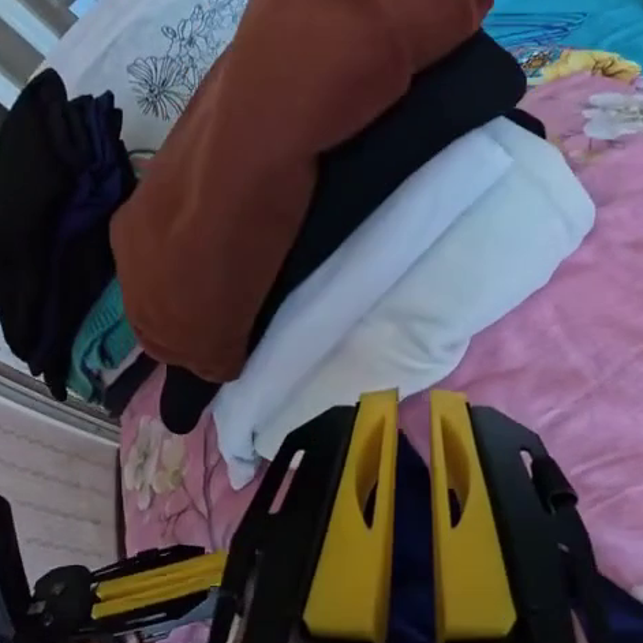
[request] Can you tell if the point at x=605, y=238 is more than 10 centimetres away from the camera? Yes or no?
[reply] yes
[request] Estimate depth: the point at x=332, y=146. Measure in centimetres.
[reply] about 16.1 centimetres
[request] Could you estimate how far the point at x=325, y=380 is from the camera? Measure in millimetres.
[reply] about 238 millimetres
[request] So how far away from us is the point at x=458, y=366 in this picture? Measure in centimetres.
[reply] about 24.7 centimetres
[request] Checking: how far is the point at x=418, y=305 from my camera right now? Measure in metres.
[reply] about 0.214 metres
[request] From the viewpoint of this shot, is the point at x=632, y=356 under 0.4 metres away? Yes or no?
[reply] yes
